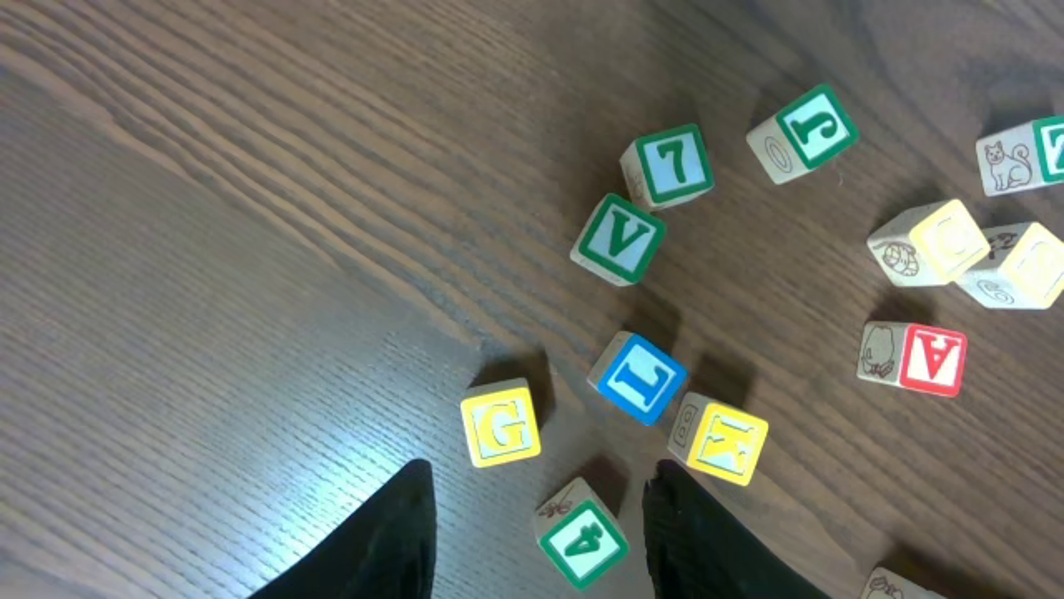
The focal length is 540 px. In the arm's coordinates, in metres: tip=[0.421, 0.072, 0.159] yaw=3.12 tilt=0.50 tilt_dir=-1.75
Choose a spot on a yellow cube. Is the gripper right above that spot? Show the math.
Yellow cube: at (496, 405)
Going straight down, the gripper lands at: (507, 390)
Gap right in the picture ≈ -0.005 m
Gap up in the picture ≈ -0.006 m
Picture right, in the arm's axes = (cos(yaw), sin(yaw)) = (cos(3.12), sin(3.12)) = (-1.000, 0.022)
Picture up, in the arm's axes = (-sin(yaw), cos(yaw)) = (-0.022, -1.000)
Move = gap right × picture right + gap up × picture up = -0.005 × (-1.000, 0.022) + (-0.006) × (-0.022, -1.000) = (0.005, 0.006) m
Target = tip + move = (0.421, 0.072) + (0.005, 0.006) = (0.426, 0.078) m
Length of the move = √(0.005² + 0.006²) = 0.008 m
Lined up (within 0.02 m)? 0.008 < 0.02, so yes
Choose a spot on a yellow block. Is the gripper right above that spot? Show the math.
Yellow block: at (733, 431)
Going straight down, the gripper lands at: (507, 390)
Gap right in the picture ≈ 0.099 m
Gap up in the picture ≈ -0.018 m
Picture right, in the arm's axes = (cos(yaw), sin(yaw)) = (cos(3.12), sin(3.12)) = (-1.000, 0.022)
Picture up, in the arm's axes = (-sin(yaw), cos(yaw)) = (-0.022, -1.000)
Move = gap right × picture right + gap up × picture up = 0.099 × (-1.000, 0.022) + (-0.018) × (-0.022, -1.000) = (-0.099, 0.020) m
Target = tip + move = (0.421, 0.072) + (-0.099, 0.020) = (0.322, 0.092) m
Length of the move = √((-0.099)² + 0.020²) = 0.101 m
Lined up (within 0.02 m)? 0.101 ≥ 0.02, so no
